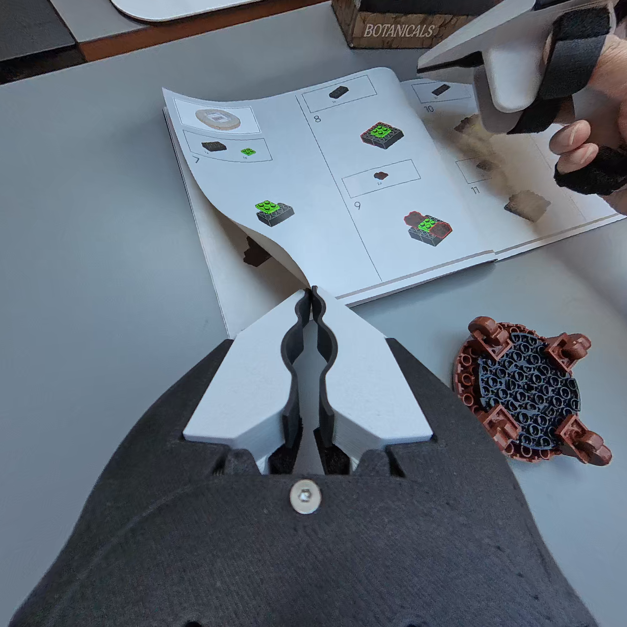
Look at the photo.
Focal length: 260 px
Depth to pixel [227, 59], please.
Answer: The depth is 8 inches.
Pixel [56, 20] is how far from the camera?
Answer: 8 inches from the camera.
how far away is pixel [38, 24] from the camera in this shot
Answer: It's about 7 inches away.
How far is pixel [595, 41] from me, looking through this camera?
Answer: Roughly 5 inches from the viewpoint.
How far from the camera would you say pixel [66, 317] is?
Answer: Maybe 6 inches.
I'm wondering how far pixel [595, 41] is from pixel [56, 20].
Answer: approx 14 inches
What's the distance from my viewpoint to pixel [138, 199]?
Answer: Somewhere near 7 inches.
